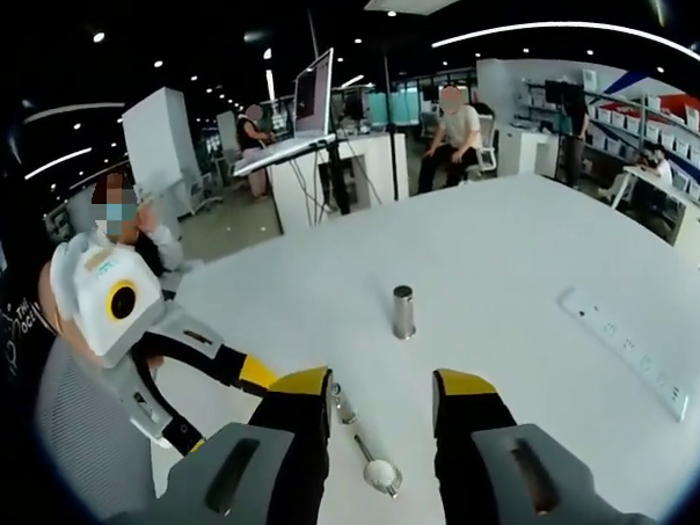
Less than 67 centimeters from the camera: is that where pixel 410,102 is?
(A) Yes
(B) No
B
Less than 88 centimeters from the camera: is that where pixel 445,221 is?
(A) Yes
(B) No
A
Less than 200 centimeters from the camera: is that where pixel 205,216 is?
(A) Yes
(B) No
B
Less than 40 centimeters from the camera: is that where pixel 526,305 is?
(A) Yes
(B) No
A
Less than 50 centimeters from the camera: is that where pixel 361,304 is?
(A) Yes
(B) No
A
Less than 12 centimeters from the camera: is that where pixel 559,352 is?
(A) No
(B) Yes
A
